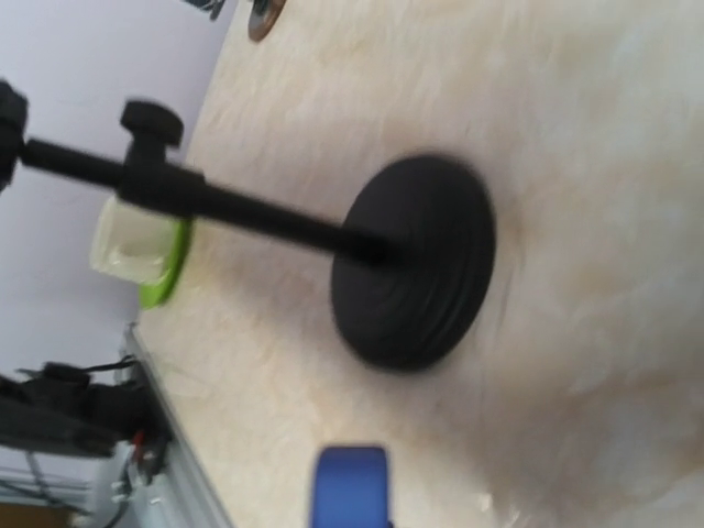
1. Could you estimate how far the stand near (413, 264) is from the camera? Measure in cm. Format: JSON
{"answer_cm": 25.9}
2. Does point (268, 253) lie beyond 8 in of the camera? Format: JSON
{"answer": true}
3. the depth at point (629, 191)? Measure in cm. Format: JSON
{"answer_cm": 19.3}
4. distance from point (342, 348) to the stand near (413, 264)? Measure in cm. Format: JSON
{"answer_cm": 8.9}
